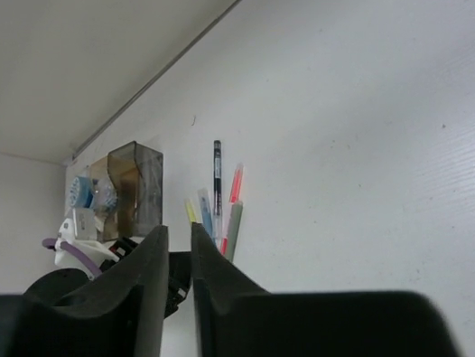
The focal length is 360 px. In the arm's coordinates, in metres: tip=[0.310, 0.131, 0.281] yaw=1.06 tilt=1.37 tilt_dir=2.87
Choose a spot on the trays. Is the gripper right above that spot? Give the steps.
Trays: at (135, 183)
Going straight down, the gripper lands at: (414, 278)
Gap right in the picture ~ -0.362 m
Gap up in the picture ~ 0.185 m
Picture right, in the arm's axes = (cos(yaw), sin(yaw)) = (cos(1.06), sin(1.06)) = (0.489, 0.872)
Picture up, in the arm's axes = (-sin(yaw), cos(yaw)) = (-0.872, 0.489)
Move = gap right * picture right + gap up * picture up = -0.362 * (0.489, 0.872) + 0.185 * (-0.872, 0.489) = (-0.338, -0.225) m
Target = tip + move = (0.310, 0.131) + (-0.338, -0.225) = (-0.028, -0.094) m
Length of the move = sqrt((-0.338)**2 + (-0.225)**2) = 0.406 m
Lined up (within 0.02 m)? 0.406 >= 0.02, so no
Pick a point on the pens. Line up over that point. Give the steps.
Pens: at (216, 183)
Going straight down, the gripper lands at: (414, 278)
Gap right in the picture ~ -0.219 m
Gap up in the picture ~ 0.152 m
Picture right, in the arm's axes = (cos(yaw), sin(yaw)) = (cos(1.06), sin(1.06)) = (0.489, 0.872)
Picture up, in the arm's axes = (-sin(yaw), cos(yaw)) = (-0.872, 0.489)
Move = gap right * picture right + gap up * picture up = -0.219 * (0.489, 0.872) + 0.152 * (-0.872, 0.489) = (-0.240, -0.117) m
Target = tip + move = (0.310, 0.131) + (-0.240, -0.117) = (0.070, 0.014) m
Length of the move = sqrt((-0.240)**2 + (-0.117)**2) = 0.267 m
Lined up to begin with (within 0.02 m)? 0.267 >= 0.02, so no
